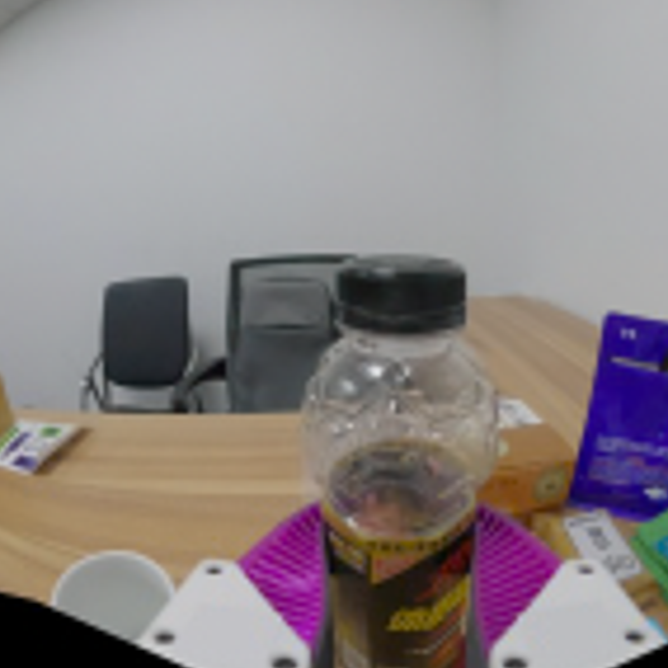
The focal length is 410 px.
Q1. Estimate the camera's range to the spot at [355, 49]. Answer in a sentence.
A1. I'd estimate 54.8 inches.

Q2. how far the white cup at [110, 590] from the wooden table at [157, 496]
Answer in a sentence.
A2. They're about 8.3 inches apart.

Q3. Estimate the real-world distance between the spot at [355, 49] and the purple packet at [651, 411]. Tell me briefly.
A3. Somewhere around 66.2 inches.

Q4. How far from the spot at [294, 119] is the spot at [623, 279]? Tell me briefly.
A4. Roughly 51.6 inches in a straight line.

